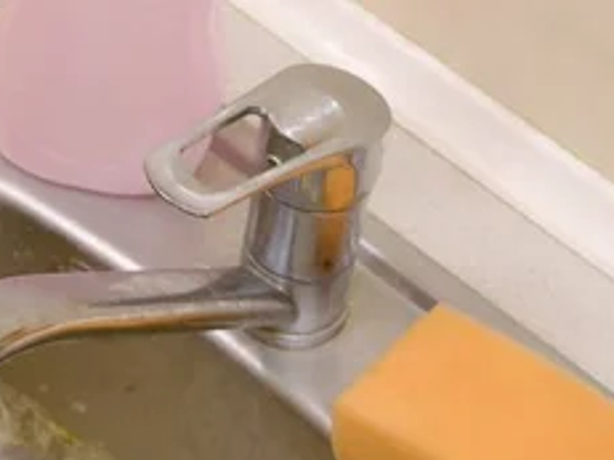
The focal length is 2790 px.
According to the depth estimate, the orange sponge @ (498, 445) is 864 millimeters from the camera.
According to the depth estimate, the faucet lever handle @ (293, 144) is 841 millimeters from the camera.
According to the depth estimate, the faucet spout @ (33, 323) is 815 millimeters from the camera.
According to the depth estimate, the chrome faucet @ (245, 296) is 886 millimeters from the camera.
